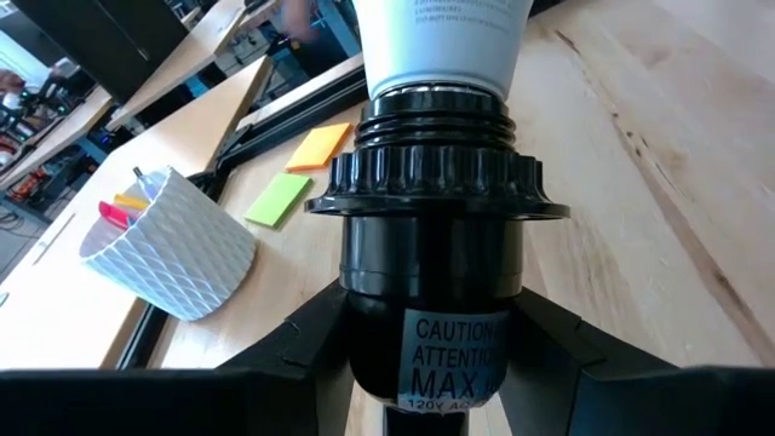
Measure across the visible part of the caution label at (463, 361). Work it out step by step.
Physical size ~ 2.2 cm
Edges: (401, 360), (505, 363)
Apparent size = sqrt((505 - 401)**2 + (363 - 360)**2) = 104 px
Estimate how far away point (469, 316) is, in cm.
7.5
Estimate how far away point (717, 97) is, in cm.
27.2
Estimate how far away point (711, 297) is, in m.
0.20
